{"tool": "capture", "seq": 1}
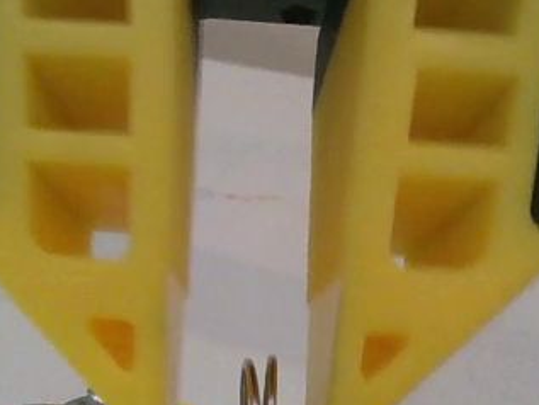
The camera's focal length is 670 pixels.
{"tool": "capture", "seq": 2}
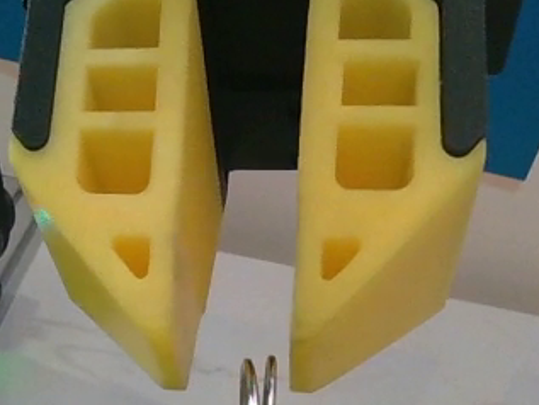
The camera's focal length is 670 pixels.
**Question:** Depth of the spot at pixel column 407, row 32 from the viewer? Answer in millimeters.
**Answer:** 102

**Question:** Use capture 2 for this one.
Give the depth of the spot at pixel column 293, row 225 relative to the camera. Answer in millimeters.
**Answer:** 752

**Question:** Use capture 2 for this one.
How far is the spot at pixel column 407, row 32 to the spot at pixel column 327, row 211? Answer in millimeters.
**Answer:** 32

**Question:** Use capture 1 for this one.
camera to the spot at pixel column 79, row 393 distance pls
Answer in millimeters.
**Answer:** 331

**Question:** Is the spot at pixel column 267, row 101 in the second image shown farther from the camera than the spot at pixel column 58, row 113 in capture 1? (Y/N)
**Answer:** Y

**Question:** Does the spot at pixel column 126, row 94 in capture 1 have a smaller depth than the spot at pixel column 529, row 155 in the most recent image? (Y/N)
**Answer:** Y

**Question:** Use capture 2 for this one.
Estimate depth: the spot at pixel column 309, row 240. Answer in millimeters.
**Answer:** 87

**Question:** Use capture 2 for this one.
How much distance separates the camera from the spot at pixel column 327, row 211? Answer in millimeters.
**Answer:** 88

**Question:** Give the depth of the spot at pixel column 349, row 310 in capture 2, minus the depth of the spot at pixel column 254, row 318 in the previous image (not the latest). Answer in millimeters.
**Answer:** -318

